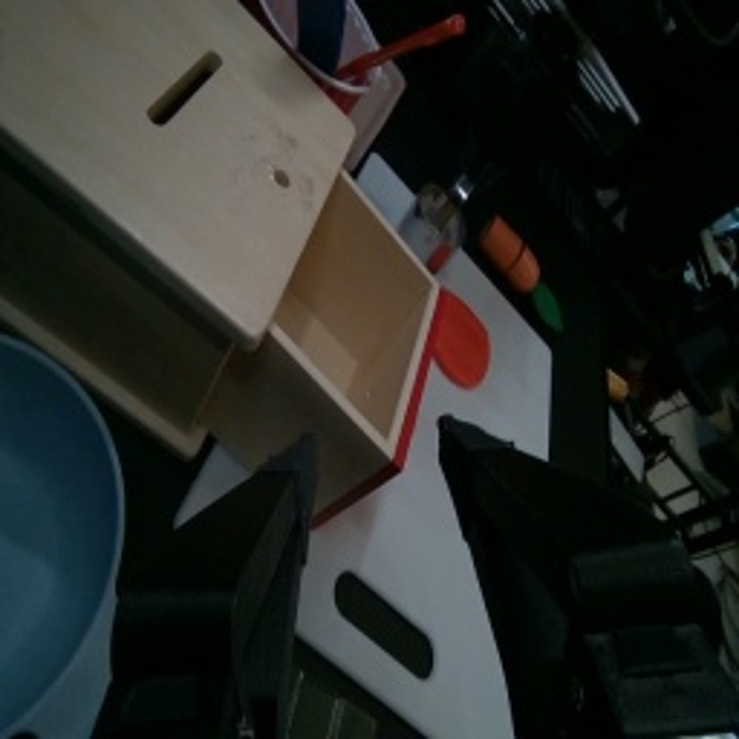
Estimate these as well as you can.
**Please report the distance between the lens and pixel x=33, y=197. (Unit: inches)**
Looks like 8 inches.

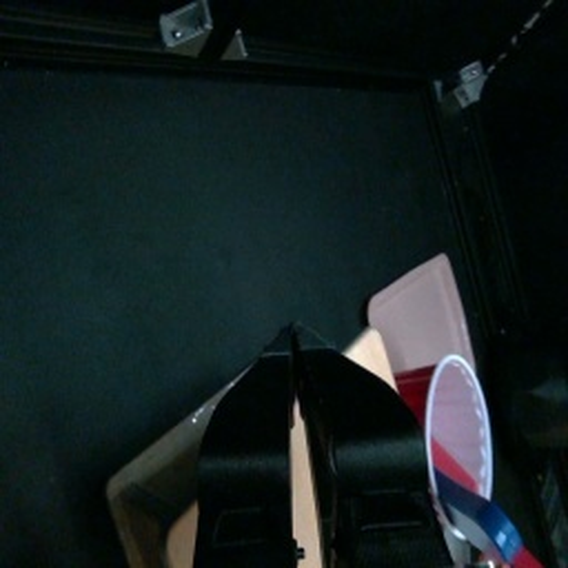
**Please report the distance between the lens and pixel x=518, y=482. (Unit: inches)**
Looks like 23 inches.

